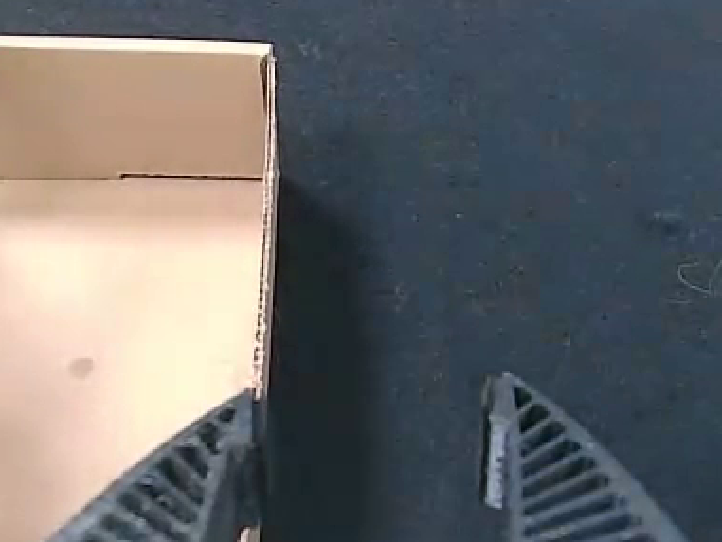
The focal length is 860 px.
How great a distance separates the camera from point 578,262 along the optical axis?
0.25 m

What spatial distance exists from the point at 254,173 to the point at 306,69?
5.7cm

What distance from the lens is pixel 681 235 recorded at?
0.830ft

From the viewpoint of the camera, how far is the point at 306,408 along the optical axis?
0.712 ft

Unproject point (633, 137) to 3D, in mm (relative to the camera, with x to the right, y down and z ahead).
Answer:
(87, -42, 277)

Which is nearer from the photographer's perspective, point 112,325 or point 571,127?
point 112,325

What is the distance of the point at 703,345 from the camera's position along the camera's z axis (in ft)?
0.76

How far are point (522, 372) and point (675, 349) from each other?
42 millimetres

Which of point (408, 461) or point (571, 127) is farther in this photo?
point (571, 127)

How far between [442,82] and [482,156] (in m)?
0.04

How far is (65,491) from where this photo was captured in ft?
0.66

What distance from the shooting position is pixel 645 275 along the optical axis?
24.4 centimetres

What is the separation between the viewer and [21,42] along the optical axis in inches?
8.60

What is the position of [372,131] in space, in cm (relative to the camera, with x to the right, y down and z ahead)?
(0.4, -4.5, 27.7)

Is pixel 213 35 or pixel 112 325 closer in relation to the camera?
pixel 112 325

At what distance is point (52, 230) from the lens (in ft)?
0.81

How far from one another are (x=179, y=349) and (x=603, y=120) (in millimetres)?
155
